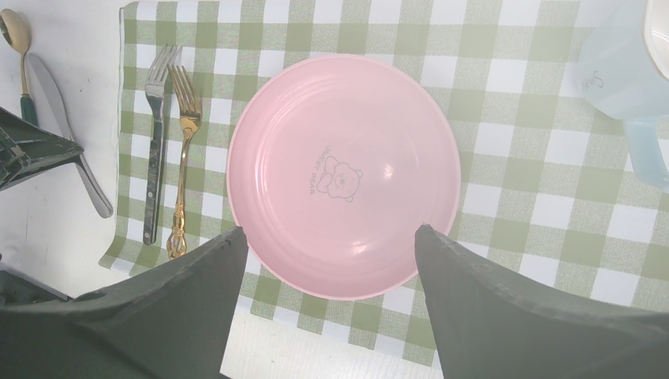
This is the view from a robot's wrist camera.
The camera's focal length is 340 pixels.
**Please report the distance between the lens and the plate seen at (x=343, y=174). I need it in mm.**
300 millimeters

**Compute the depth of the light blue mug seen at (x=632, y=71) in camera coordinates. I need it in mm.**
156 millimeters

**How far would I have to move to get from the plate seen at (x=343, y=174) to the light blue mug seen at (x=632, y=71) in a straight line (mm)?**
198 millimeters

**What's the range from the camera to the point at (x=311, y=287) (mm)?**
297 millimeters

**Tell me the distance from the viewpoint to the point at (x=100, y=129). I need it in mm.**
394 millimeters

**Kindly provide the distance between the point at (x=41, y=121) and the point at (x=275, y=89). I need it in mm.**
344 millimeters

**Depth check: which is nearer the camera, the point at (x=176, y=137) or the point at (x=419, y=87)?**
the point at (x=419, y=87)

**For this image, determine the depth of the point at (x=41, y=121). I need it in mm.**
423 millimeters

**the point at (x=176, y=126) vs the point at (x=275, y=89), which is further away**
the point at (x=176, y=126)

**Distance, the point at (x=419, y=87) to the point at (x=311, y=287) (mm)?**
187 millimeters

